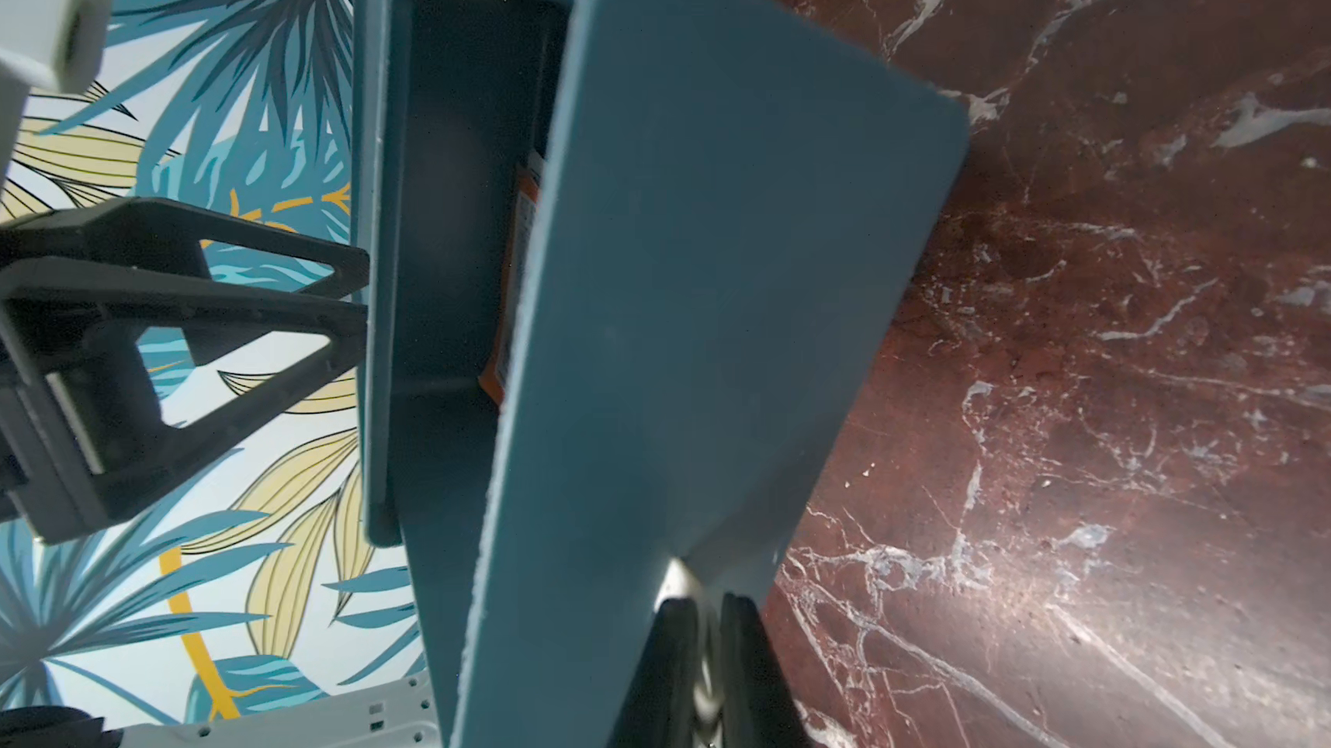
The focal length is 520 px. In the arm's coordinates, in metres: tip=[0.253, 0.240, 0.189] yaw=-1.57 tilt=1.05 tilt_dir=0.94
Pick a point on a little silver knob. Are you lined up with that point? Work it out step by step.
Little silver knob: pixel (679, 582)
Spot straight below the gripper: (1095, 493)
Gap right in the image ≈ -0.005 m
Gap up in the image ≈ 0.005 m (measured parallel to the ground, though from here the point appears below the landing spot)
Image right, in the arm's axes = (cos(yaw), sin(yaw)) = (cos(-1.57), sin(-1.57)) = (0.001, -1.000)
Image up, in the arm's axes = (-sin(yaw), cos(yaw)) = (1.000, 0.001)
Move = gap right × image right + gap up × image up = -0.005 × (0.001, -1.000) + 0.005 × (1.000, 0.001) = (0.005, 0.005) m
Target = tip + move = (0.253, 0.240) + (0.005, 0.005) = (0.258, 0.245) m
Length of the move = √(0.005² + 0.005²) = 0.007 m
Lined up (within 0.02 m)? 0.007 < 0.02, so yes
